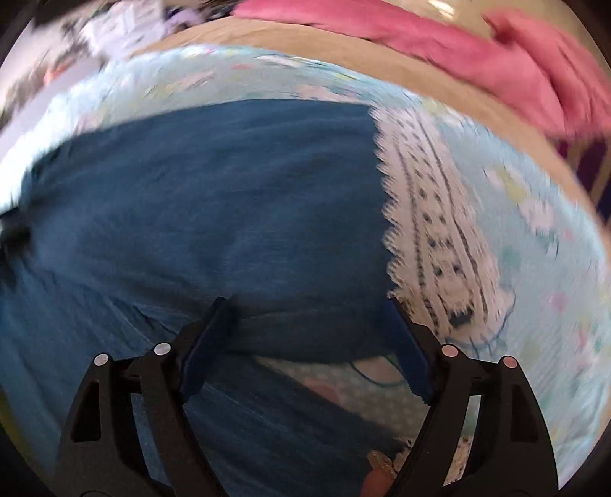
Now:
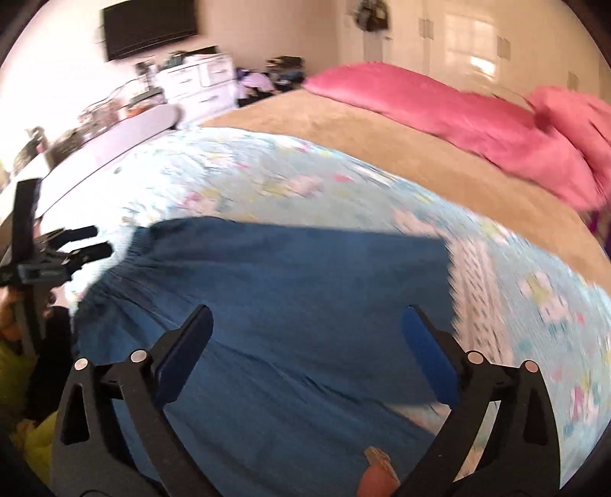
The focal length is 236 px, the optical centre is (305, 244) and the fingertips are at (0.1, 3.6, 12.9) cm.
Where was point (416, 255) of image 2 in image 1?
[322, 121]
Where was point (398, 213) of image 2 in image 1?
[305, 87]
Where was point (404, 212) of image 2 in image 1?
[313, 86]
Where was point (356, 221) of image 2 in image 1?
[245, 97]
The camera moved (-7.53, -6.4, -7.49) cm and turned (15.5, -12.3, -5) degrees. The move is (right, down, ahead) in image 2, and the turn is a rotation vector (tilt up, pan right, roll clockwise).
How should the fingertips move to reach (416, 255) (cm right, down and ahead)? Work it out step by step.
Match in image 1: (322, 121)
Lens distortion: too large to triangulate
Depth ≈ 27.0 cm
Right of the camera ≈ 13.8 cm
Down from the camera ≈ 1.3 cm
Offset = (right, down, depth) − fingertips = (13.8, 1.3, 27.0) − (0.1, 3.6, 12.9) = (13.7, -2.3, 14.1) cm
Between the fingers? no
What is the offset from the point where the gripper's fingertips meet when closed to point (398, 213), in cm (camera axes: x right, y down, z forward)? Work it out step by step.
Match in image 1: (305, 87)
Lens distortion: too large to triangulate
Depth ≈ 33.3 cm
Right of the camera ≈ 14.1 cm
Down from the camera ≈ -4.7 cm
Offset = (right, down, depth) − fingertips = (14.1, -4.7, 33.3) − (0.1, 3.6, 12.9) = (14.0, -8.3, 20.4) cm
Between the fingers? no
